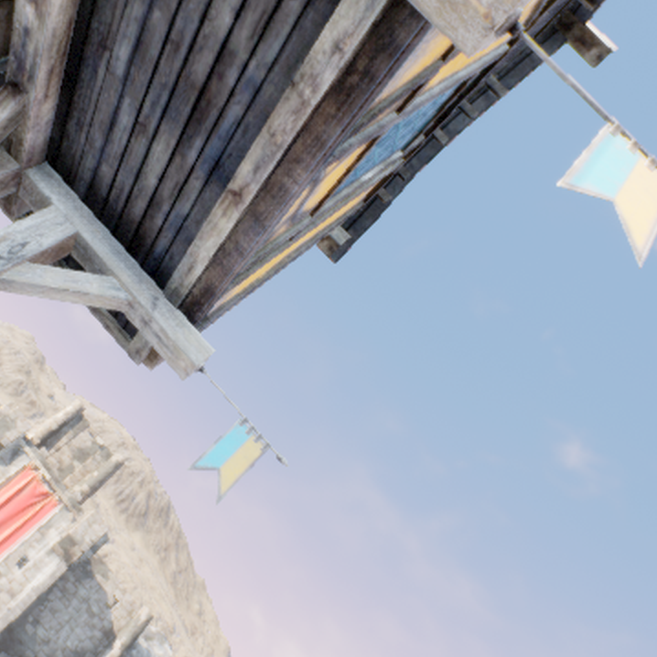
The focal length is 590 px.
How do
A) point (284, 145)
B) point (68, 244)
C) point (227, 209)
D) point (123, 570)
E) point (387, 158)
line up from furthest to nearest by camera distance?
point (123, 570) > point (387, 158) > point (68, 244) > point (227, 209) > point (284, 145)

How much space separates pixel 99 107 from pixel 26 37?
523 mm

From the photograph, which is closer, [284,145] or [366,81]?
[366,81]

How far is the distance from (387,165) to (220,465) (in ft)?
9.35

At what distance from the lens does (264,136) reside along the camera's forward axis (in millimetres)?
2719

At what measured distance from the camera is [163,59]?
2.84 metres

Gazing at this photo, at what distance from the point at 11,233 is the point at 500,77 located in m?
5.80

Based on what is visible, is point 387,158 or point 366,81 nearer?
point 366,81

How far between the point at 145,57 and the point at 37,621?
37.9 metres

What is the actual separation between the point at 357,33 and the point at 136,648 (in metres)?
42.1

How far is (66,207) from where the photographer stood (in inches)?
147

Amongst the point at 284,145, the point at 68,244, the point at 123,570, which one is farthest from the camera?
the point at 123,570

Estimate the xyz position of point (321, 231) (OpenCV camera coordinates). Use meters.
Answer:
(-0.11, -0.94, 5.64)

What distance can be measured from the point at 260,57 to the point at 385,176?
347 centimetres

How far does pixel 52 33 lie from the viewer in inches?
114

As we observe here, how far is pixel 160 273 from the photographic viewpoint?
3.80 metres

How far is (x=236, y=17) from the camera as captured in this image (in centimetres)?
251

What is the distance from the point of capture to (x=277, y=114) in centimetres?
262

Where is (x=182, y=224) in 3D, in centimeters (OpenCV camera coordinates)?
(-90, -64, 342)

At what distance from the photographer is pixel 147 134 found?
318cm

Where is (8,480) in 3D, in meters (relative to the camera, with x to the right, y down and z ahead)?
(-17.89, 8.43, 30.42)

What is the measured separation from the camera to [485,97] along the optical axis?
6.99m

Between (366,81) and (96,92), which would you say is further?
(96,92)
